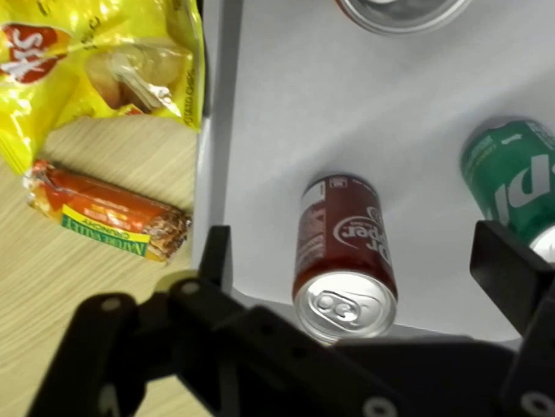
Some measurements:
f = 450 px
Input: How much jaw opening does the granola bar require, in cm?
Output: 4.4 cm
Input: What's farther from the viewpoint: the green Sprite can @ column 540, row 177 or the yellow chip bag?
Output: The yellow chip bag
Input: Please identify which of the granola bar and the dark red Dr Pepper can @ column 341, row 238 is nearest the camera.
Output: The dark red Dr Pepper can
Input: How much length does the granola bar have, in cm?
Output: 12.4 cm
